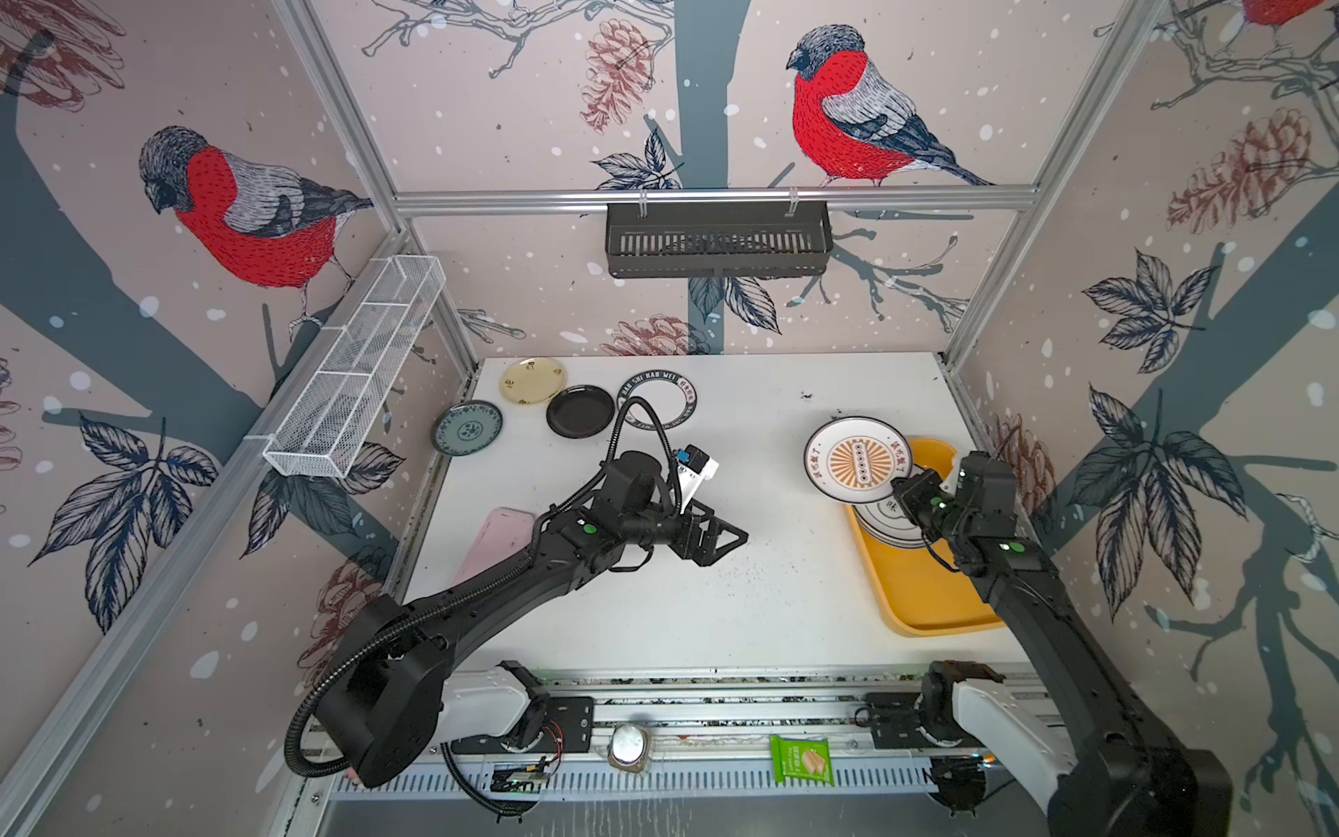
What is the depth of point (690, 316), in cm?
119.0
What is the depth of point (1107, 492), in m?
0.801
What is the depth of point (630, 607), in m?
0.873
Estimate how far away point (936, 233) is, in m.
1.021
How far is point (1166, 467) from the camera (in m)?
0.697
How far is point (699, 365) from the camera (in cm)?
123.5
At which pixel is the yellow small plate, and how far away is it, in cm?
(542, 379), 118.5 cm
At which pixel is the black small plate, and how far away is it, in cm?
(582, 411), 110.1 cm
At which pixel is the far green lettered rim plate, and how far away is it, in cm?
(686, 388), 115.9 cm
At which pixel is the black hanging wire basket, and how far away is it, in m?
(793, 238), 0.950 m
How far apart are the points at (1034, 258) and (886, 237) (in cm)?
29.1
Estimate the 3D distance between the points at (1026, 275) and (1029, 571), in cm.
70.2
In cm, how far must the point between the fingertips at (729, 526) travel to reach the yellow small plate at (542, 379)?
62.5
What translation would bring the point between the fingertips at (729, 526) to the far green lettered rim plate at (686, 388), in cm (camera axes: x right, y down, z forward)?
-6.4, -22.1, 38.9
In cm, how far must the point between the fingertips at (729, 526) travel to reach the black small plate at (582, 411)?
47.2
